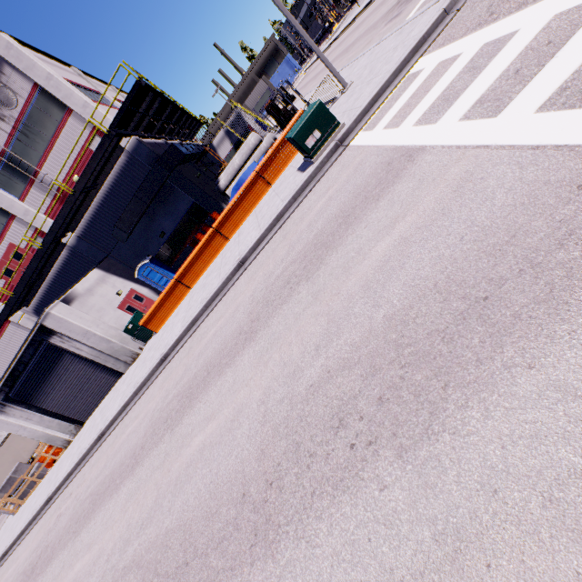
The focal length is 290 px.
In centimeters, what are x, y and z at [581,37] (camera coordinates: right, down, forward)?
(368, -320, 368)

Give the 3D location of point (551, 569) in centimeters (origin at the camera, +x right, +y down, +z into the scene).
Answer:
(143, 153, 160)

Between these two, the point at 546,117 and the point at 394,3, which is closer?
the point at 546,117

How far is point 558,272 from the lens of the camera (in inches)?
94.2

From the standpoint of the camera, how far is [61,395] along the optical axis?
56.0 ft

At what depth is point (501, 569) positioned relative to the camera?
68.5 inches

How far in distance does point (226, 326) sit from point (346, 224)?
173 inches

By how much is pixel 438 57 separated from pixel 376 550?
9.50 meters

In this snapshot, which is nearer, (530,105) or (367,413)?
(367,413)

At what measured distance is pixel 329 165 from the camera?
29.3 ft

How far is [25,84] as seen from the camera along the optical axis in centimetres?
1658

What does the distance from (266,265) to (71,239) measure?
62.7 ft

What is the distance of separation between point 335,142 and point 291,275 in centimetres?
508

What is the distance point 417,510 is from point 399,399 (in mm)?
887

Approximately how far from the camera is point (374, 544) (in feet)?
7.66

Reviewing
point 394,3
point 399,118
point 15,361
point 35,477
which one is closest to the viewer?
point 399,118

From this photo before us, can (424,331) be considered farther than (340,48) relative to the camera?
No

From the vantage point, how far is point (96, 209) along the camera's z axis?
2000 centimetres

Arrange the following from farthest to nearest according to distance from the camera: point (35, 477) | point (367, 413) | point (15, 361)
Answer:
point (35, 477), point (15, 361), point (367, 413)

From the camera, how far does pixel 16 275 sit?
21.0 metres

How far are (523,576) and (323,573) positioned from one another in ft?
5.17

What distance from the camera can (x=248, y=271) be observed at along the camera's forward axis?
9586 millimetres

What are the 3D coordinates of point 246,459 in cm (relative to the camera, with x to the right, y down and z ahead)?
(-64, 243, 420)
